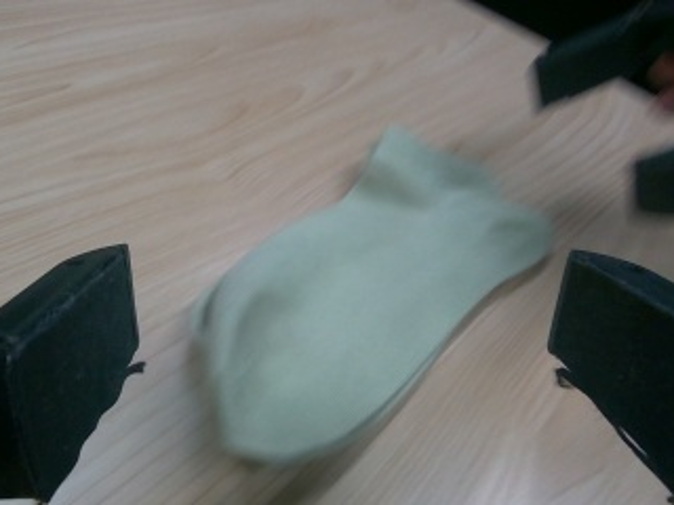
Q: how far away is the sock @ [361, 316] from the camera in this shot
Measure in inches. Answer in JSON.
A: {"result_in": 7.2}
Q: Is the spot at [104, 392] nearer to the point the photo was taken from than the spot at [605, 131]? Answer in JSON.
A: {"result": true}
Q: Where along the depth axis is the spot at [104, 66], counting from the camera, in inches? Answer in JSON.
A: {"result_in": 10.2}
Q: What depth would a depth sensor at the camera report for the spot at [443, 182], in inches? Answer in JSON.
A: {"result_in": 9.1}
